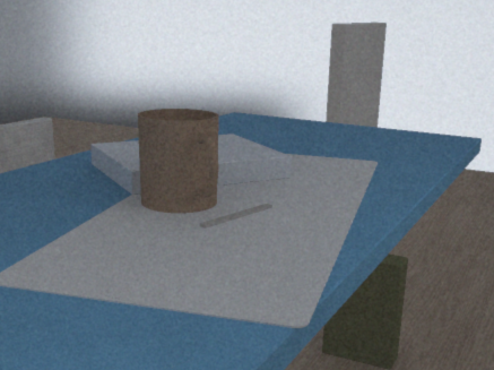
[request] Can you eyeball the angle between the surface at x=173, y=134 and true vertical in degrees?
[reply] 0°
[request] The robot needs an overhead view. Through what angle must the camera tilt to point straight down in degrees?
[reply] 75°
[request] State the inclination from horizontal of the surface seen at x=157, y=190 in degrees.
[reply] 89°
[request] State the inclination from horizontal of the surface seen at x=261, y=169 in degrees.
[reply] 90°
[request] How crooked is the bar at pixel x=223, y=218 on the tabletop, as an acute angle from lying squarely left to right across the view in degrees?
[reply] 48°
